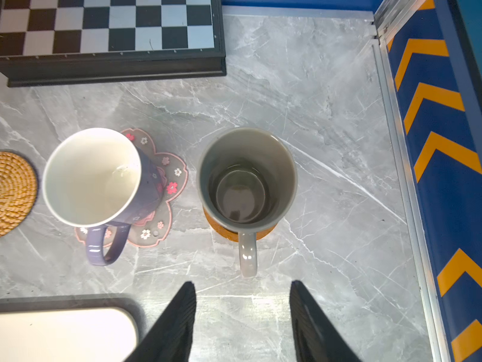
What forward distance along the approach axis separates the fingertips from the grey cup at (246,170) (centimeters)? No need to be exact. Around 18 centimeters to go.
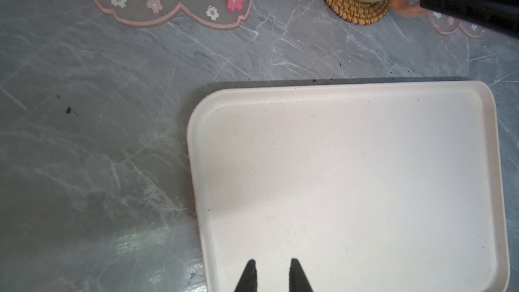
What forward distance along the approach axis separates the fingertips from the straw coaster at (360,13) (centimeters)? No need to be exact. Around 18 centimeters to go.
